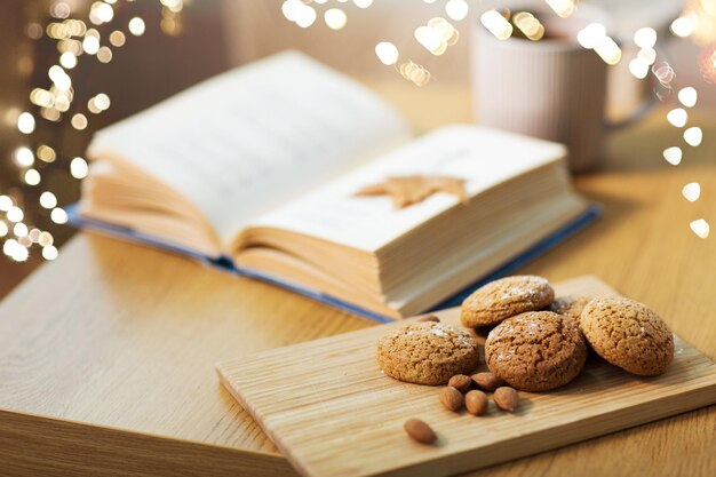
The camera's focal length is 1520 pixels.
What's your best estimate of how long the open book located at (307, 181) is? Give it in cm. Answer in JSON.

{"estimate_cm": 27}

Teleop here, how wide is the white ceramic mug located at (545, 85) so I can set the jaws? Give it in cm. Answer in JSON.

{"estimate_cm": 9}

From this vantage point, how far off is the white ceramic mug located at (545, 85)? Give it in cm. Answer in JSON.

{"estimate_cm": 88}

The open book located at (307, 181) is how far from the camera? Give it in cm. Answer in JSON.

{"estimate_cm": 86}

